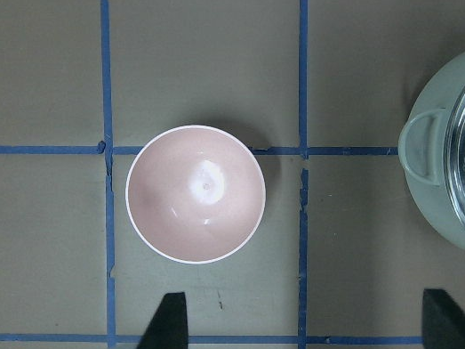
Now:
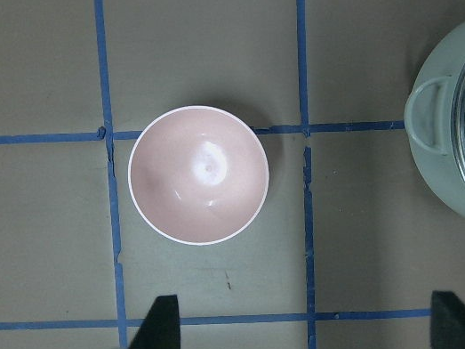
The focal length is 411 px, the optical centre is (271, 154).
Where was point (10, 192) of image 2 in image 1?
[6, 202]
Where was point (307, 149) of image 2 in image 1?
[304, 171]
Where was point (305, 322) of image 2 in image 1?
[295, 345]
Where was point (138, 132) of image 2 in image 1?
[138, 147]
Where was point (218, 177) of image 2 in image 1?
[215, 196]
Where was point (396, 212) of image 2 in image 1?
[390, 237]
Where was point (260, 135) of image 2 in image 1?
[258, 156]
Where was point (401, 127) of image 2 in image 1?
[397, 154]
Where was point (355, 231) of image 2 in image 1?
[348, 254]
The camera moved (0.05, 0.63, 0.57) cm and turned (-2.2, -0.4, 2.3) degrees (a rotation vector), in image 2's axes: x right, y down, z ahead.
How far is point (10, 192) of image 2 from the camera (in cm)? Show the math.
Match in image 1: (6, 202)
Lens distortion: small
Without the rotation = (6, 202) rotated by (2.2, 0.4, -2.3) degrees = (13, 196)
Parallax in y = 196 − 192 = 4 px, too small to triangulate
Estimated depth ≈ 50.5 cm
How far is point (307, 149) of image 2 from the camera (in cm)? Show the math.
Match in image 1: (304, 171)
Lens distortion: small
Without the rotation = (304, 171) rotated by (2.2, 0.4, -2.3) degrees = (307, 154)
Parallax in y = 154 − 149 = 5 px, too small to triangulate
Estimated depth ≈ 50.0 cm
